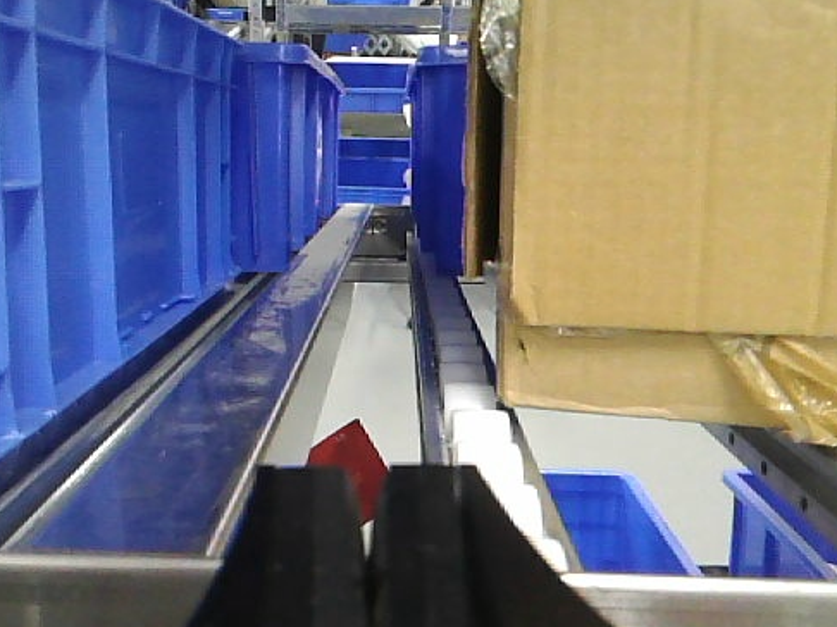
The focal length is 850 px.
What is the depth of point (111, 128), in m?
0.353
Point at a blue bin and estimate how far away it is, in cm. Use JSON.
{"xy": [440, 74], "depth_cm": 61.0}
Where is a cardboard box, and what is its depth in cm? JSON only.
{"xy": [706, 147], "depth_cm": 29.6}
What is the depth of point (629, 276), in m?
0.305
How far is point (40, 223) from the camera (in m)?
0.276
